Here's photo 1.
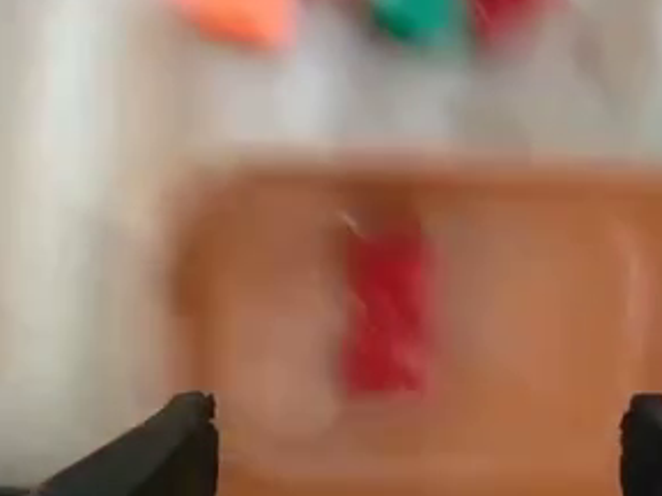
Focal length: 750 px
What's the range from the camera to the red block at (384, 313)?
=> Close to 28.9 cm.
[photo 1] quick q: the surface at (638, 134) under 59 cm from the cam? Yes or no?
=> Yes.
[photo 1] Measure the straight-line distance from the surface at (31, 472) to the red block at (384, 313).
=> Around 15.4 cm, point to point.
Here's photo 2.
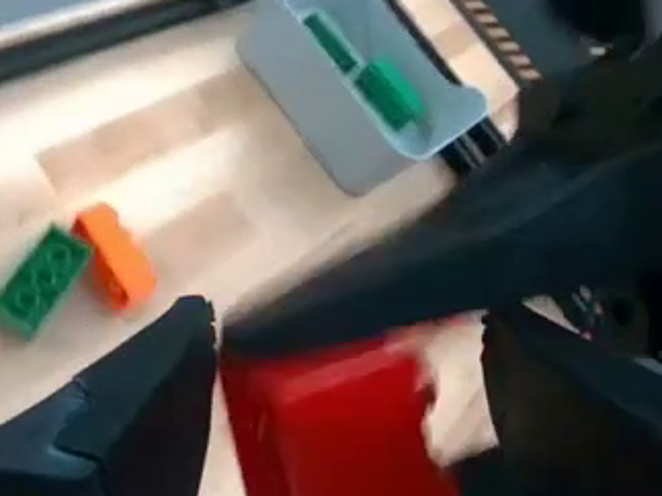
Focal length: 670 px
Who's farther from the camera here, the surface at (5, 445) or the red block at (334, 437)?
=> The red block at (334, 437) is further.
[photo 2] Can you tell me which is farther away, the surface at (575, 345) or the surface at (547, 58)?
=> The surface at (547, 58), by depth.
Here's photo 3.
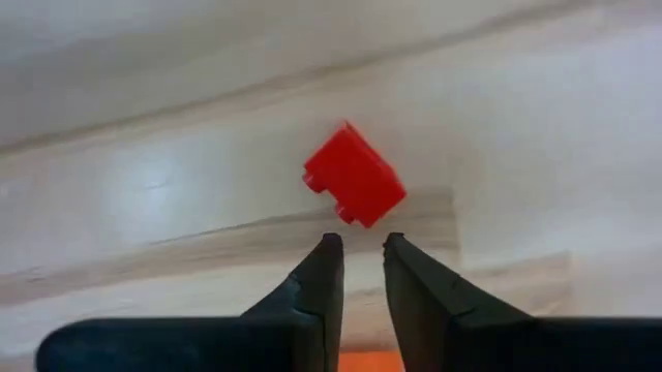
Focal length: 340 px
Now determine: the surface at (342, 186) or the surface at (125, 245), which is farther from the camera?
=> I think the surface at (125, 245).
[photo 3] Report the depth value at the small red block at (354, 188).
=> Looks like 12.1 cm.
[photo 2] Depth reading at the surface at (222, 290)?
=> Roughly 46.7 cm.
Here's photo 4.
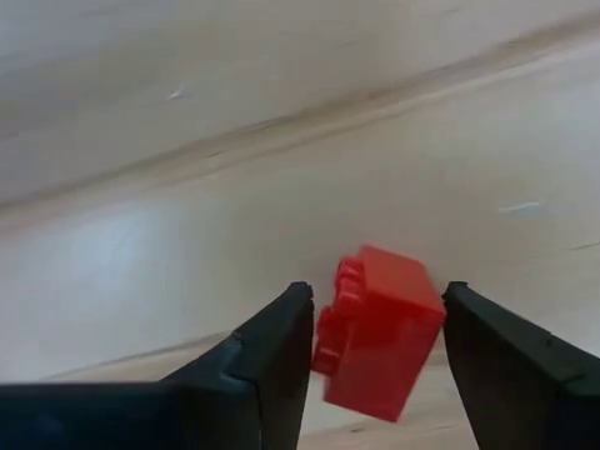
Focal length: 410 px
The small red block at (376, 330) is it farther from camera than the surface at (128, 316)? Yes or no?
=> No.
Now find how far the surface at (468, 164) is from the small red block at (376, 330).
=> I get 5.3 cm.
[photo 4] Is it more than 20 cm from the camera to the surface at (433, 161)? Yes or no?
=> No.
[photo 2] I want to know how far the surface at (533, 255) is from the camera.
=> About 9.2 cm from the camera.
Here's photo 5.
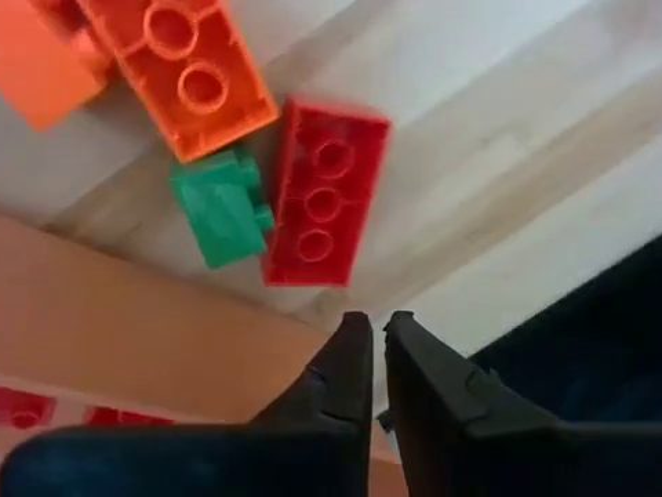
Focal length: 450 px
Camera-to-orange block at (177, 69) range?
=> Close to 11.8 cm.
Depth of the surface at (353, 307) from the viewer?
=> Depth: 20.7 cm.
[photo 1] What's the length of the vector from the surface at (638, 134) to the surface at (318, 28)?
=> ~13.7 cm
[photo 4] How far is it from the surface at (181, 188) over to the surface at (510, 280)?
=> I get 10.0 cm.
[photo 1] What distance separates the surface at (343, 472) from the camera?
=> Its depth is about 29.5 cm.
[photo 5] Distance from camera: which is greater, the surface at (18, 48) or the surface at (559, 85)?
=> That's the surface at (559, 85).
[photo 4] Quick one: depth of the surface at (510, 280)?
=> The depth is 11.5 cm.
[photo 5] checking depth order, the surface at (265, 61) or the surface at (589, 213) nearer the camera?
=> That would be the surface at (265, 61).
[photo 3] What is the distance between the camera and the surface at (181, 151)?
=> Maybe 14.1 cm.
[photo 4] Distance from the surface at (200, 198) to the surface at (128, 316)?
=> Best guess: 4.5 cm.
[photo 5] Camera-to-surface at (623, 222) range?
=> Somewhere near 22.8 cm.
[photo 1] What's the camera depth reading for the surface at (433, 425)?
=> The depth is 30.3 cm.
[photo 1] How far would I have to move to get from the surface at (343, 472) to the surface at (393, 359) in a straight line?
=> That's roughly 5.1 cm.
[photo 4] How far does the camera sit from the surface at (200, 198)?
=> 11.7 cm, roughly.
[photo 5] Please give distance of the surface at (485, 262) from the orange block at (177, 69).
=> That's roughly 16.1 cm.
